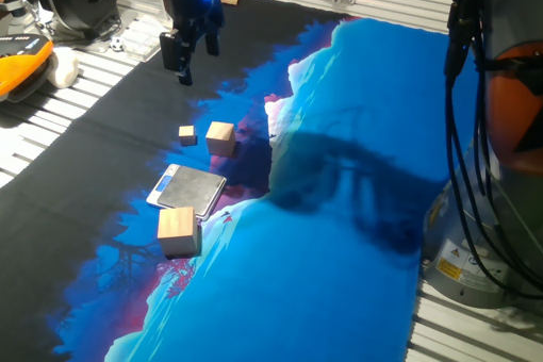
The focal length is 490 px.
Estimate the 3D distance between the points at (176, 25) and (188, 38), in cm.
3.0
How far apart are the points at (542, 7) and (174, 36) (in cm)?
47.5
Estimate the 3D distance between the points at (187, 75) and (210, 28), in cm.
8.4
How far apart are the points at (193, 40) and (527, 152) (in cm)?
49.2
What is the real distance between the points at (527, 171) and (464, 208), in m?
0.178
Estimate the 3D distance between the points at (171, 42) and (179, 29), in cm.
3.0
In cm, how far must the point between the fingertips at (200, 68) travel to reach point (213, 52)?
4.3
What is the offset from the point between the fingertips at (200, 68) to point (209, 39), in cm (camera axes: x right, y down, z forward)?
1.4, -5.0, 0.5
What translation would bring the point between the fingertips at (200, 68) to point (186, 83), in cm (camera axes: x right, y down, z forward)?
-1.8, 3.2, -3.8
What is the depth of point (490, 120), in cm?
52.0
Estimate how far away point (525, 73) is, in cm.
47.5
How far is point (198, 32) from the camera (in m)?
0.759
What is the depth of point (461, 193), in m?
0.689
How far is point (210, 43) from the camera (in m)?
0.845
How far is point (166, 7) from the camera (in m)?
0.729
